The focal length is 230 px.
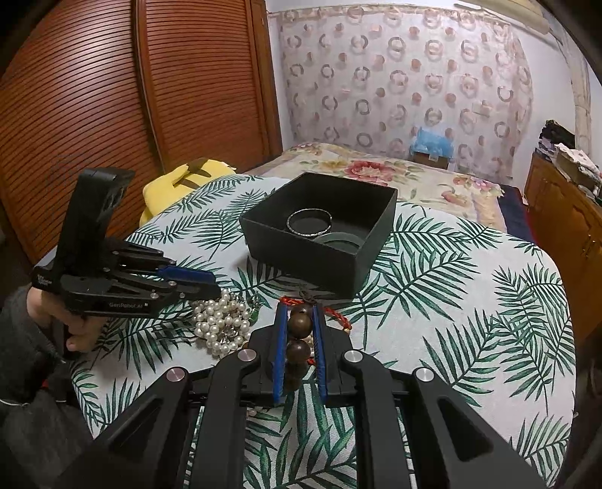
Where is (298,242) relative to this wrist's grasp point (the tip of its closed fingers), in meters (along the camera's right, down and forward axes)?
(-0.002, -0.046, 0.067)

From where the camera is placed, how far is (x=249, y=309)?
0.210 metres

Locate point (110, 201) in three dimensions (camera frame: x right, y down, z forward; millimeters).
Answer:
(-143, -40, 128)

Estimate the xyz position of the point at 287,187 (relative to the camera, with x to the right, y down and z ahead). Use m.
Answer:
(-0.016, -0.081, 0.277)

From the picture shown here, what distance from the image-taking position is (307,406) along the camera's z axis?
0.139 m

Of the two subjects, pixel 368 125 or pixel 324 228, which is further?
pixel 368 125

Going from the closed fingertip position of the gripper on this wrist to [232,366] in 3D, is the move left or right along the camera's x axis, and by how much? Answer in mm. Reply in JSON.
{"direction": "left", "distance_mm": 25}

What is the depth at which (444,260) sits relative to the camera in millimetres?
226

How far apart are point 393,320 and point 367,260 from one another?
5.9cm

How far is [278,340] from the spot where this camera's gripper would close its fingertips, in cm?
4.0

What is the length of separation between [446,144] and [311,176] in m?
1.874

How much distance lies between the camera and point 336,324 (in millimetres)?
190

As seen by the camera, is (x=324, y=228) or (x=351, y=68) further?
(x=351, y=68)

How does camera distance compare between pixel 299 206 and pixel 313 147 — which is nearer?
pixel 299 206

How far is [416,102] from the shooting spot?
1.452m

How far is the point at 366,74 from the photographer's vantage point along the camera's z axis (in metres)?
1.485

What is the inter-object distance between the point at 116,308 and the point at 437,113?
85.90 inches

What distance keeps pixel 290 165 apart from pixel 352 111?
1.140 meters

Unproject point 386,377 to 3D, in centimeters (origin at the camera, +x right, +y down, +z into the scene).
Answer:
(2.9, 4.2, 6.7)

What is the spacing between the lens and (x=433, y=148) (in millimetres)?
1539

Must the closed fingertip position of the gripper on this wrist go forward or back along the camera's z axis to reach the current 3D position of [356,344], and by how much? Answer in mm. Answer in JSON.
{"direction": "forward", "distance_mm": 44}

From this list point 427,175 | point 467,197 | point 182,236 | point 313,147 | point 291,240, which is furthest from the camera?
point 313,147

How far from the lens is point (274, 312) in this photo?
0.206 metres

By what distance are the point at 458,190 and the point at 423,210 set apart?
93.1cm

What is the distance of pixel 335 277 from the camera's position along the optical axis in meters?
0.197

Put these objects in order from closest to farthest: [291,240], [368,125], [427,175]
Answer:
[291,240] < [427,175] < [368,125]

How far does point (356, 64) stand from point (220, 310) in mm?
2178
